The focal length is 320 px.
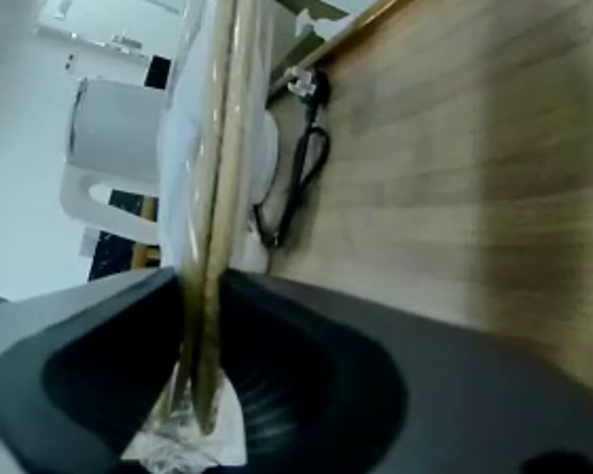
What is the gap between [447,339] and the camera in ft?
0.264

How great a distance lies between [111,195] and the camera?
0.542 meters

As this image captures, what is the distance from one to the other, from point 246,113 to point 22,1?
4092 mm

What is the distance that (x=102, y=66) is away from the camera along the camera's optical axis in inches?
99.18

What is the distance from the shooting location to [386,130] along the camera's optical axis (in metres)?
0.235

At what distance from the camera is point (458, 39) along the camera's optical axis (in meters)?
0.171

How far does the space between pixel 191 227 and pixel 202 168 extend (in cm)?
2.0

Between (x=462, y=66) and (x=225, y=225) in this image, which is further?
(x=462, y=66)

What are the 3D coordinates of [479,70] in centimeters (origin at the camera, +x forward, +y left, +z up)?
(16.3, -10.9, 8.4)

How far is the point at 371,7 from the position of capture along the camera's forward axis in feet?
0.726

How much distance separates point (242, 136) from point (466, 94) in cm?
14.7

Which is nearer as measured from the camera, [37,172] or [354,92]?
[354,92]

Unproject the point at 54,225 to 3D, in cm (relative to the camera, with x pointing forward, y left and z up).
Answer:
(252.4, 221.9, -3.7)

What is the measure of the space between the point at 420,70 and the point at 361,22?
0.264 feet

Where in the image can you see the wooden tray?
(538, 153)

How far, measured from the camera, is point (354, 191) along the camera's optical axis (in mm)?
267

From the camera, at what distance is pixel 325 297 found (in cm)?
10.0

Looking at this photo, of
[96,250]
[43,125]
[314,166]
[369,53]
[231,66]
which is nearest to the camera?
[231,66]

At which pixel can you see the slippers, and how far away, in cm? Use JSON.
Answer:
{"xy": [223, 64], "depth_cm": 9.1}
